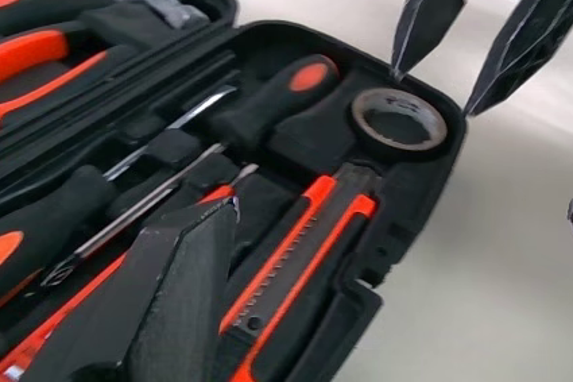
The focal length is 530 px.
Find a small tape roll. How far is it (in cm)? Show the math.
Pixel: (371, 103)
Opposite edges: (355, 98), (441, 141)
Apparent size = sqrt((441 - 355)^2 + (141 - 98)^2) = 96 px
Real size: about 4.7 cm
Depth = focal length * real size / apparent size = 530 * 4.7 / 96 = 25.9 cm
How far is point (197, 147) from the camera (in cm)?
22.5
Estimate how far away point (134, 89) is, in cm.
23.5
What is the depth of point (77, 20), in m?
0.267
